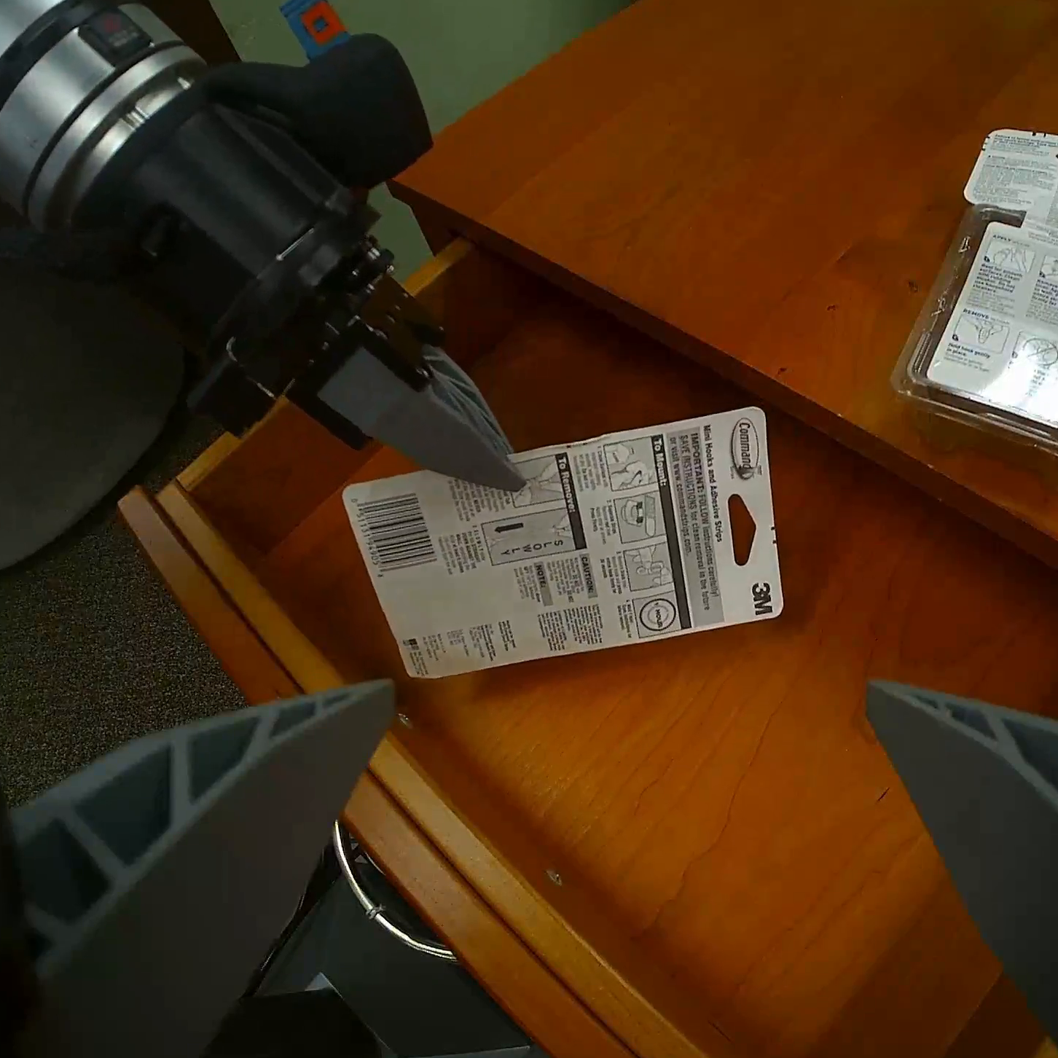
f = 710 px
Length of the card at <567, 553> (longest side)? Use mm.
171 mm
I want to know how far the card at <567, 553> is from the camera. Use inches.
11.5 in
